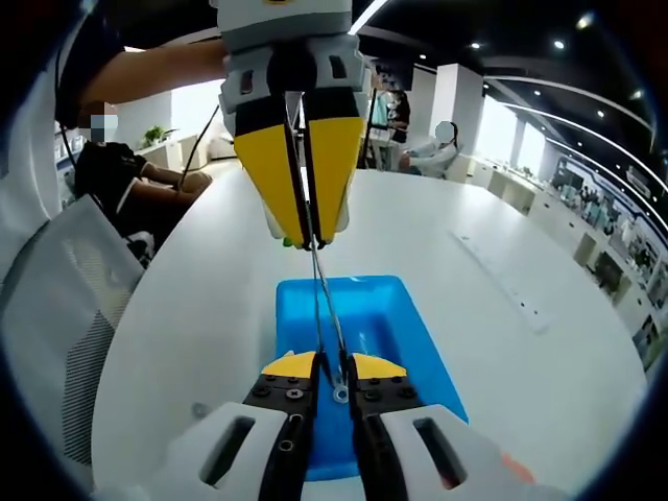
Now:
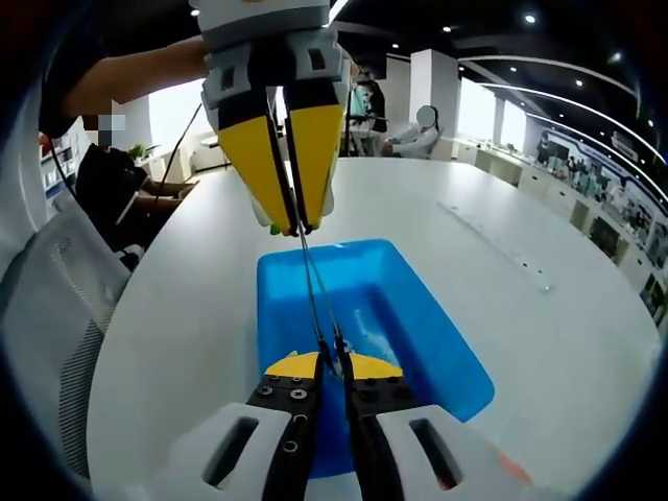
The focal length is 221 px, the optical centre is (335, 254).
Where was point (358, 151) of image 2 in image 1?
[376, 160]
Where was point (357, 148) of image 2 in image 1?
[375, 156]
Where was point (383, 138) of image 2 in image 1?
[402, 149]
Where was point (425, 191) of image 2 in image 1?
[437, 216]
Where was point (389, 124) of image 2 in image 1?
[409, 136]
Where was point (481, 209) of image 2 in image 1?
[489, 241]
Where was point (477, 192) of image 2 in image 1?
[488, 221]
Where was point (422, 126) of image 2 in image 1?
[440, 142]
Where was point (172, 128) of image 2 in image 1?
[192, 113]
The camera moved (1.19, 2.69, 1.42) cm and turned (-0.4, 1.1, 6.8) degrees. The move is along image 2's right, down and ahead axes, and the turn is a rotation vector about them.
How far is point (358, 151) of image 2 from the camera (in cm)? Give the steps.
Same point in image 1: (376, 160)
Lens distortion: too large to triangulate
Estimated depth ≈ 218.7 cm
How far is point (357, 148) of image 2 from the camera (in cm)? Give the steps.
Same point in image 1: (375, 156)
Lens distortion: too large to triangulate
Estimated depth ≈ 214.9 cm
